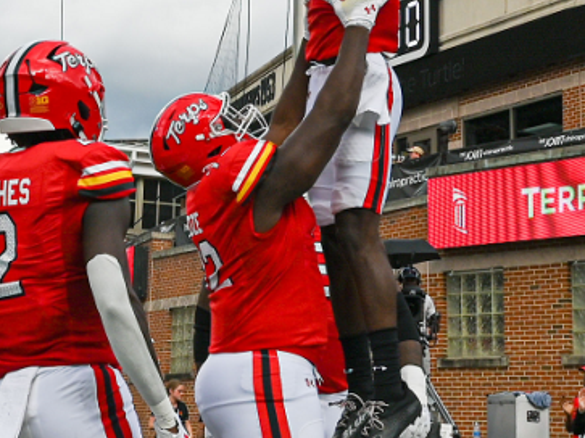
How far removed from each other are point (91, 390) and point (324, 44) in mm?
1940

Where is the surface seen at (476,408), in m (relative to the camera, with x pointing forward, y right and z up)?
(22.82, 3.35, -3.45)

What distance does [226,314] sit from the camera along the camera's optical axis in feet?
14.7

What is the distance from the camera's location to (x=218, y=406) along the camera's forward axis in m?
4.38

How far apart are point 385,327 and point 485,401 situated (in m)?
17.9

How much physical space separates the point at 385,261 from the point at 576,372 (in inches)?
669

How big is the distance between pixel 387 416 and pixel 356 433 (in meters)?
0.25

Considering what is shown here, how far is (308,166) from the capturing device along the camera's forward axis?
173 inches

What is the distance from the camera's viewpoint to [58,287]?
3965 millimetres

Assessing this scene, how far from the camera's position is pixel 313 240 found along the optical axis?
15.1ft

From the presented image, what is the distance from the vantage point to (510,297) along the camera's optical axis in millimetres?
22510

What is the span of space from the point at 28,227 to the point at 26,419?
0.59m

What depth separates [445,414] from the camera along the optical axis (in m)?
19.1

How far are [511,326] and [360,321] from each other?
58.3 ft

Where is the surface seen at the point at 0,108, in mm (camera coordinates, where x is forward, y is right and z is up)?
(4227, -929, 353)

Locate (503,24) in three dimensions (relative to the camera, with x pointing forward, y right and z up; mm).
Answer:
(25208, 4236, 3883)

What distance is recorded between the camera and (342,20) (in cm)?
451

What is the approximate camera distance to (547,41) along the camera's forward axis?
2424 centimetres
